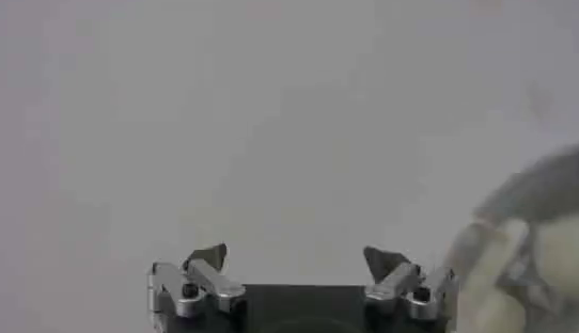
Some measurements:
[request] Tell me how far into the scene the surface at x=326, y=139 sits, measured from the camera. (Unit: centimetres) Round it.
[reply] 65 centimeters.
[request] Kindly provide the distance between the surface at x=452, y=97 and the surface at x=16, y=244. (Unit: centimetres) Round it.
[reply] 86 centimeters.
[request] Estimate how far from the lens the surface at x=125, y=330 is. (Unit: centimetres) Round it.
[reply] 65 centimeters.
[request] how far away is the surface at x=30, y=179 from the camera in this shot
(Unit: centimetres) Round it.
[reply] 67 centimeters.
